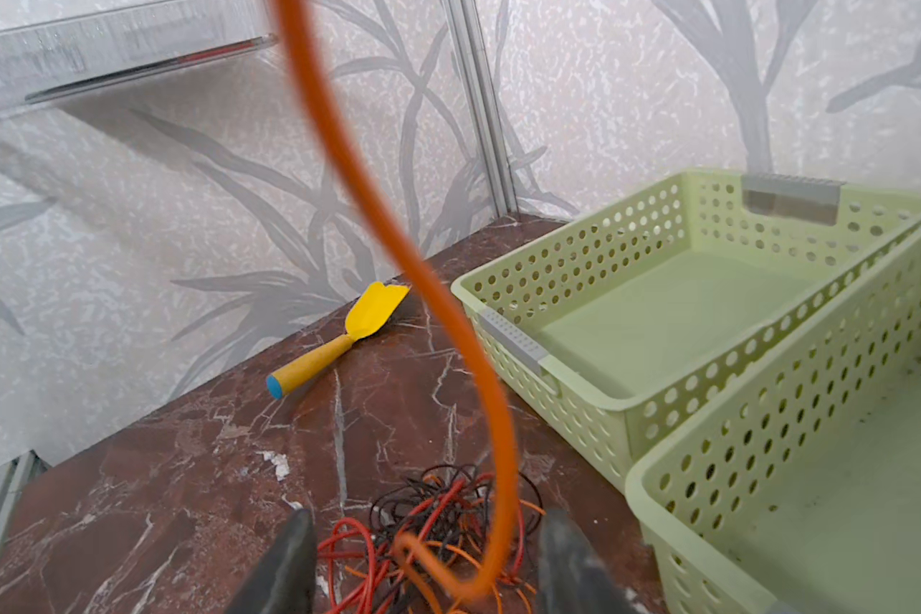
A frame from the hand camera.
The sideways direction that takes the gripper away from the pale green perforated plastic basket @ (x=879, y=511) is left.
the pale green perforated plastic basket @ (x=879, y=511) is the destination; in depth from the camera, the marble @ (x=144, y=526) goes closer
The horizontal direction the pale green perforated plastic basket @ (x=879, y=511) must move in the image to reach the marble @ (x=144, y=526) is left.
